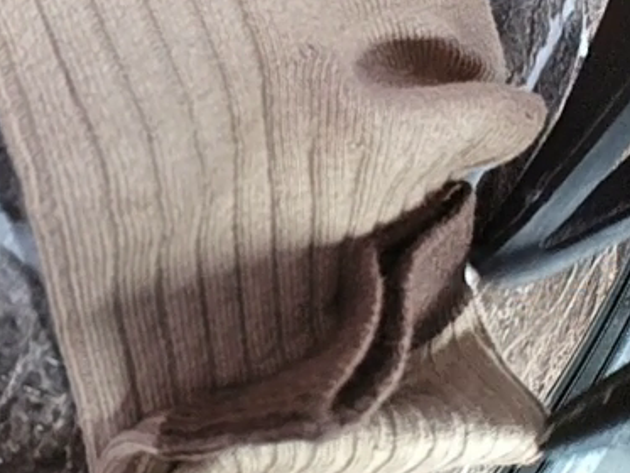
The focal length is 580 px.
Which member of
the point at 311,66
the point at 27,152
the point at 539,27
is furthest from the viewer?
the point at 539,27

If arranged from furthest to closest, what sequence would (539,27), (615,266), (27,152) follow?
(615,266) → (539,27) → (27,152)

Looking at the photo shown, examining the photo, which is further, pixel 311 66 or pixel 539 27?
pixel 539 27

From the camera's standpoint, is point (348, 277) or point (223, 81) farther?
point (348, 277)

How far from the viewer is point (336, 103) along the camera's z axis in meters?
0.083

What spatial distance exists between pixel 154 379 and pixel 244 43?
0.049 m

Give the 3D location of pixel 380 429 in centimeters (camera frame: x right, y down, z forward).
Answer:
(1.2, 3.3, 9.5)

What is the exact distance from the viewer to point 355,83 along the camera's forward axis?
0.084 m

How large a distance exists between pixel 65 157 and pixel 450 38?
0.069 m

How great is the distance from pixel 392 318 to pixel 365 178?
25 millimetres

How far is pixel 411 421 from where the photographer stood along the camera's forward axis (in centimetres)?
9.6

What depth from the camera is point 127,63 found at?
6.5 cm

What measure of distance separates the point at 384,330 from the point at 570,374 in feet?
0.456

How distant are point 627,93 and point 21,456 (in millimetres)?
114

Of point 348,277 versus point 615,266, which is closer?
point 348,277

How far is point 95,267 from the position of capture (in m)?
0.069

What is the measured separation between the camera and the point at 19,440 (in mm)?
70

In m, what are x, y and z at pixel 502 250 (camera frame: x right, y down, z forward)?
(0.038, 0.003, 0.113)

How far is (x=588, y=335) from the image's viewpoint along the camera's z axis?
0.202 metres

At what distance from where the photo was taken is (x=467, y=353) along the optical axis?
0.383 feet

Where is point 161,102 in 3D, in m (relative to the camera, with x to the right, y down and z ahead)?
(-0.019, -0.017, 0.069)

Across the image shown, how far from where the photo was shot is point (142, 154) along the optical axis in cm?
6.9
